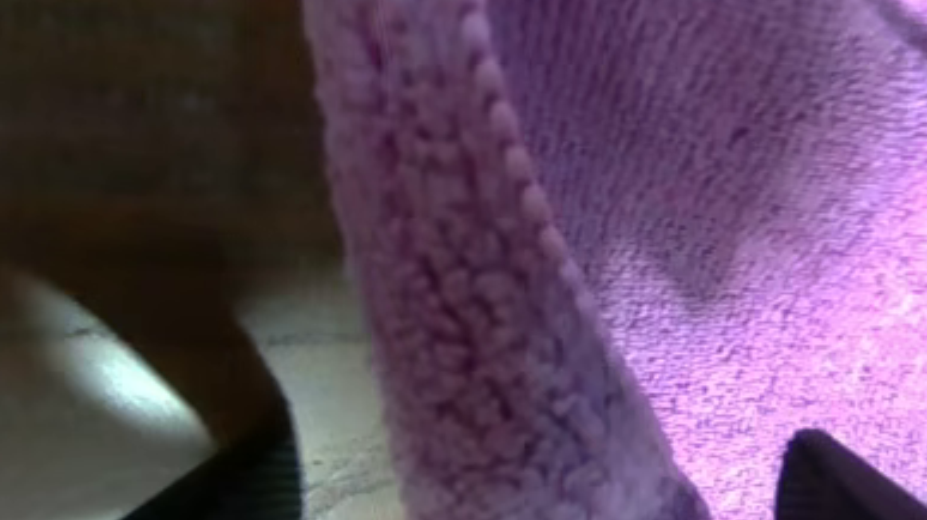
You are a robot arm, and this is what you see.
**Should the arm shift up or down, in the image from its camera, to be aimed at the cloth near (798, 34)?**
I'd say up.

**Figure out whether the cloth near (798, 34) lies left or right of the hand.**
Looks like right.

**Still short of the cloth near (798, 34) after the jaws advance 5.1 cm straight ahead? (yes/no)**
no

